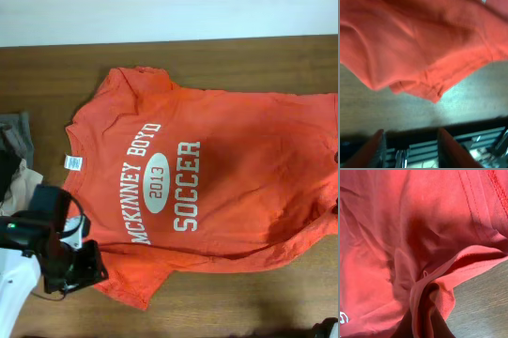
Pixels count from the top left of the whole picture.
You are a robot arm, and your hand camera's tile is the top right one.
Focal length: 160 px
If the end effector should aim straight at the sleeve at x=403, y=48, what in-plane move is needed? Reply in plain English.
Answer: 0.3 inches to the left and 1.4 inches up, then it's aligned.
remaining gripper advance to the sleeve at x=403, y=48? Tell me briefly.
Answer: 3.0 inches forward.
